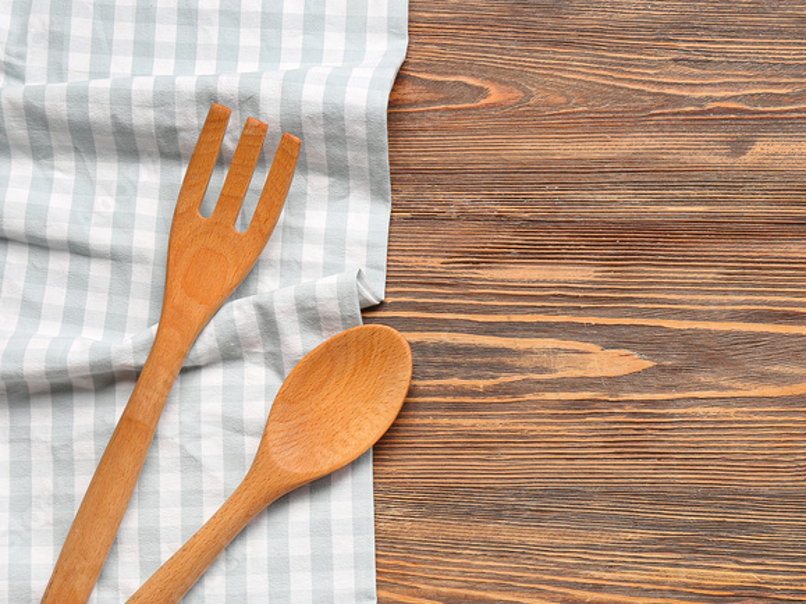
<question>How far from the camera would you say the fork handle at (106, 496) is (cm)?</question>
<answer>54.8 centimeters.</answer>
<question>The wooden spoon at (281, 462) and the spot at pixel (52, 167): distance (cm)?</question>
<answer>20.5 centimeters.</answer>
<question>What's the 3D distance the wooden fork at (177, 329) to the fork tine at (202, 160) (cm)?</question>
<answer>8.8 centimeters.</answer>
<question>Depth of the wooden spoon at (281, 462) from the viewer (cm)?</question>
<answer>55.5 centimeters.</answer>
